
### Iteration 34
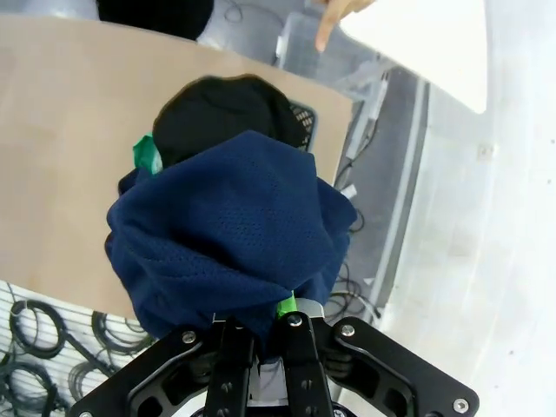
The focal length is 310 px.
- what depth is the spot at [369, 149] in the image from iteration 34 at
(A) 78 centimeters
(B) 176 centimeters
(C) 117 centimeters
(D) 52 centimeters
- (B)
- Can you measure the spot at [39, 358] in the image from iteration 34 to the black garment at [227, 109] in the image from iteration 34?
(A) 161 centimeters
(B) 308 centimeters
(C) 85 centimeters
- (C)

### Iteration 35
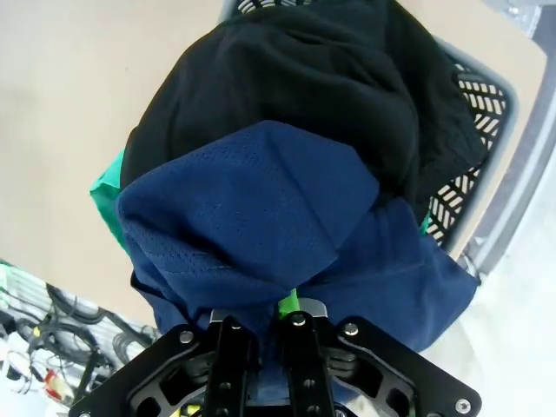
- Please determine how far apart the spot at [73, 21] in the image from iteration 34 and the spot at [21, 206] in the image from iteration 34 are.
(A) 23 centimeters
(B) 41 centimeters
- (B)
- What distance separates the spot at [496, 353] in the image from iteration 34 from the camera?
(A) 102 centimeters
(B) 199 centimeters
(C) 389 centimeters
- (A)
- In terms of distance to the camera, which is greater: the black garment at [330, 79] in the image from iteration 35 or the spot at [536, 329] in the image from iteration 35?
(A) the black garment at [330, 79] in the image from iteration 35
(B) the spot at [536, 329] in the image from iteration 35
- (B)
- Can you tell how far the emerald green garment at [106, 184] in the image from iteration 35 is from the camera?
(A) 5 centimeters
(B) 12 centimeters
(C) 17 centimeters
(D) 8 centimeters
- (C)
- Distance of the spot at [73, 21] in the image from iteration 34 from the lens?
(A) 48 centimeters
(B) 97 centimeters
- (A)
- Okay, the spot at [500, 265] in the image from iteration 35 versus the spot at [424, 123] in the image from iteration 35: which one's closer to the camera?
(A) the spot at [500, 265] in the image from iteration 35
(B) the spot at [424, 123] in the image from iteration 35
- (B)
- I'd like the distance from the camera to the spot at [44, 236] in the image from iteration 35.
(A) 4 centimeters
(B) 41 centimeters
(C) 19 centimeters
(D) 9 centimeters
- (B)
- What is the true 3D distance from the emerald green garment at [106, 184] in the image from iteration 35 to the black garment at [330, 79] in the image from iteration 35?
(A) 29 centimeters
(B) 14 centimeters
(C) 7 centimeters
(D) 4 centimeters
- (B)
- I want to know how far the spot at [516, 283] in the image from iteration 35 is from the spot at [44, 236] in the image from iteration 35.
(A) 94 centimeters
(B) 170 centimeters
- (B)
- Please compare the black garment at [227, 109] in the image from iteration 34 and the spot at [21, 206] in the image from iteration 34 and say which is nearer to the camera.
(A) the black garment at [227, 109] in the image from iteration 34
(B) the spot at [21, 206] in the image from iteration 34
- (A)
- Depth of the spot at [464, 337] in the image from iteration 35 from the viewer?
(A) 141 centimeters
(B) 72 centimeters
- (A)
